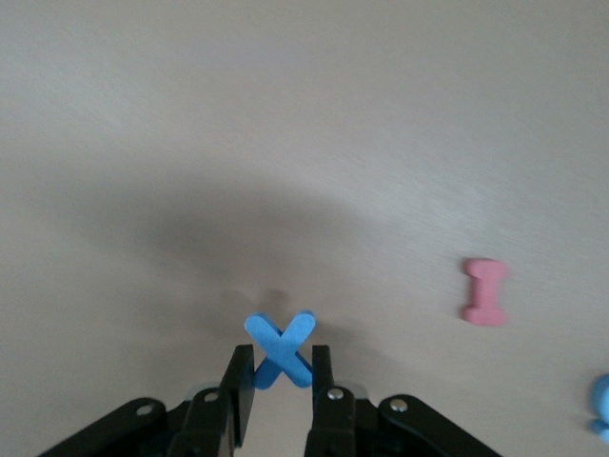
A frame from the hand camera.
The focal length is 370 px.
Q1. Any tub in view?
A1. no

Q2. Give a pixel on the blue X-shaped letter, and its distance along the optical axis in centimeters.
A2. (286, 333), 15.5 cm

